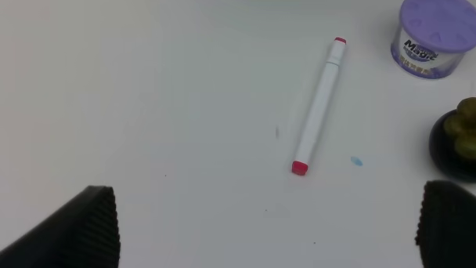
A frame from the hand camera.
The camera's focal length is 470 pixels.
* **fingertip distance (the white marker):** 0.427 metres
